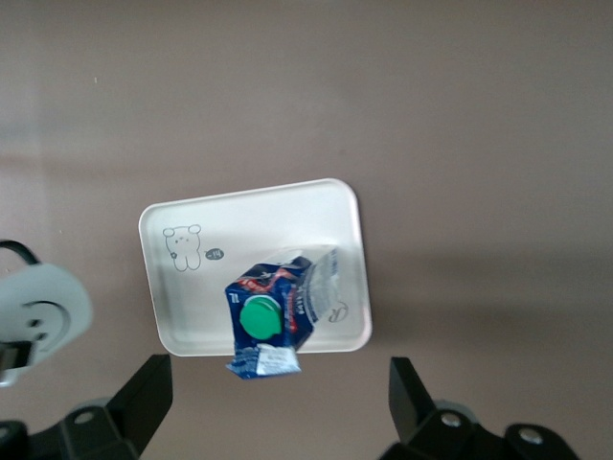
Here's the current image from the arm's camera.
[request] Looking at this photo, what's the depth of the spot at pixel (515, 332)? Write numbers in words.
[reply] Forty-four centimetres.
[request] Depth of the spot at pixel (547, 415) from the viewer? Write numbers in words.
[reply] Forty-four centimetres.
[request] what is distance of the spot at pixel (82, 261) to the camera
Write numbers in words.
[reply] Fifty-seven centimetres.
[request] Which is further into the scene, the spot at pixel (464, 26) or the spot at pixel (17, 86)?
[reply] The spot at pixel (17, 86).
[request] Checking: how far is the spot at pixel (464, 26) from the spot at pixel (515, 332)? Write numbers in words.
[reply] Thirty-six centimetres.
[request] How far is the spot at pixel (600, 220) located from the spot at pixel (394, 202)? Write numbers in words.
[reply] Twenty-two centimetres.
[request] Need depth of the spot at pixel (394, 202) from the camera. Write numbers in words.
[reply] Forty-five centimetres.
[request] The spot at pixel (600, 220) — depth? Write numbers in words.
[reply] Forty centimetres.
